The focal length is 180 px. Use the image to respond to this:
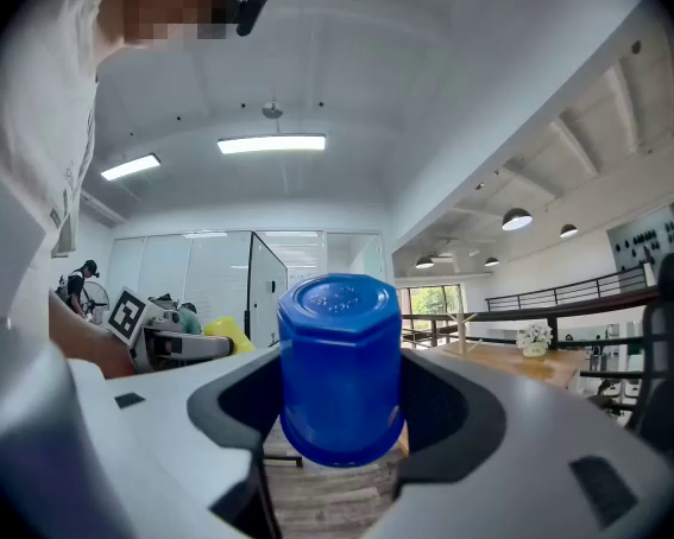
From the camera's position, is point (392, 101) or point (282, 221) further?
point (282, 221)

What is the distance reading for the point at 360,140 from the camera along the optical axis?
2.464 meters

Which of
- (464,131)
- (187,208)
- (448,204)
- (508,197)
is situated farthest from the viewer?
(508,197)

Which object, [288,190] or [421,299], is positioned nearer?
[288,190]

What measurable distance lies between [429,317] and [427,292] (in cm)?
558.7

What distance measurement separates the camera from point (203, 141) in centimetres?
213.6

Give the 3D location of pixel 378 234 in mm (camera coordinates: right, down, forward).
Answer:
(709, -599, 2967)

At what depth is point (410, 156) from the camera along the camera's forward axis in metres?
2.172

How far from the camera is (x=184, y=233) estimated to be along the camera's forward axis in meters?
2.635

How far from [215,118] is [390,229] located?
10.749ft

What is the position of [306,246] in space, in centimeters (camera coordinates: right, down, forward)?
(-48.6, -36.3, 277.8)

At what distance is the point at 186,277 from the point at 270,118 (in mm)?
2684

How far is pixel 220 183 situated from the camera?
2.880 meters

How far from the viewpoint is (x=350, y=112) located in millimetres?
2013

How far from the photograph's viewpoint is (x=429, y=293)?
696.2 centimetres

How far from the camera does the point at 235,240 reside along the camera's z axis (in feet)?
8.874

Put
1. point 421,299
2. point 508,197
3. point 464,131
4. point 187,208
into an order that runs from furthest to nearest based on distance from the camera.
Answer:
1. point 421,299
2. point 508,197
3. point 187,208
4. point 464,131

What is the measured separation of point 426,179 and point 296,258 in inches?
83.11

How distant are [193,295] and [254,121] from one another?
109.33 inches

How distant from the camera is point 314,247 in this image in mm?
2789

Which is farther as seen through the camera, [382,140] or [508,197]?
[508,197]

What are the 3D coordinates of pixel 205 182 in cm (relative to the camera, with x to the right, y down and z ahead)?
(-259.1, -167.4, 285.4)

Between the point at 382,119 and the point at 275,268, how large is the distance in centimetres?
255.5
